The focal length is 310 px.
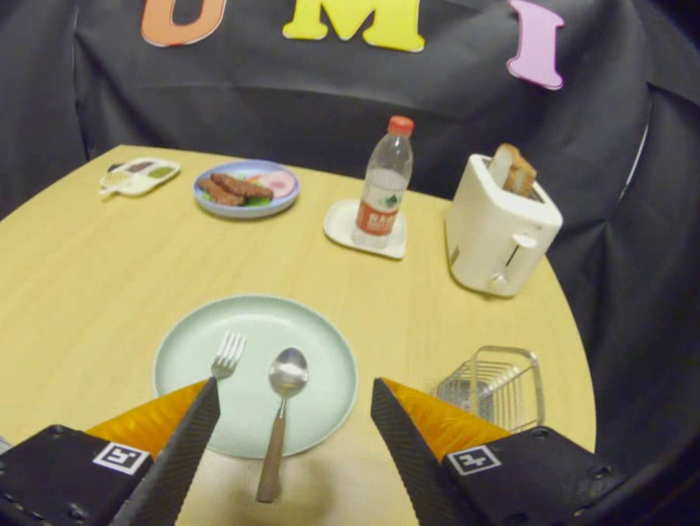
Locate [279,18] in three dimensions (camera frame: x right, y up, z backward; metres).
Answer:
(-0.140, 0.690, -0.515)

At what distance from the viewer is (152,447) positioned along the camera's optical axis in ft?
0.225

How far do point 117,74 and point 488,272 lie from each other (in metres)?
1.133

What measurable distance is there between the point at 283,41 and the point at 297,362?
0.792m

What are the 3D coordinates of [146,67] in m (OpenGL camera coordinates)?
(-0.563, 0.655, -0.572)

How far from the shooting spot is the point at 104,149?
75.0cm

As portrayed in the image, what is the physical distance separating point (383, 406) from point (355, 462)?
159 mm

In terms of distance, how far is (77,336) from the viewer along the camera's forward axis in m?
0.245

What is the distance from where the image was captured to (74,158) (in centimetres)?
68.9

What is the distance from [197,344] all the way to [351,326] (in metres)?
0.177

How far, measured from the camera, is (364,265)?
46.3cm

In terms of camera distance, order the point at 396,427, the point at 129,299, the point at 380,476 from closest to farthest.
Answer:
the point at 396,427 < the point at 380,476 < the point at 129,299

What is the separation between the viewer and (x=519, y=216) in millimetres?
358

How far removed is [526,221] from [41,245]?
75.8 cm

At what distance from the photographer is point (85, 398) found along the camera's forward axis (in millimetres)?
194

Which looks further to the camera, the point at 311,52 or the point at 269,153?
the point at 269,153

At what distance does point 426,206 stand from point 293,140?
396mm

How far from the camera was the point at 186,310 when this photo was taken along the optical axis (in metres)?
0.325

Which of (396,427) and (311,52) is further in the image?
(311,52)

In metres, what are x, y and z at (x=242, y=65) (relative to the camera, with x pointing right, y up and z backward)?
(-0.252, 0.581, -0.605)

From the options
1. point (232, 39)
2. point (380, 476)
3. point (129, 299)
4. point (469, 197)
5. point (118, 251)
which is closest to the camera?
point (380, 476)

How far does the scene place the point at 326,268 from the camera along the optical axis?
1.453 ft

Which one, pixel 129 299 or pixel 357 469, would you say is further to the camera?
pixel 129 299
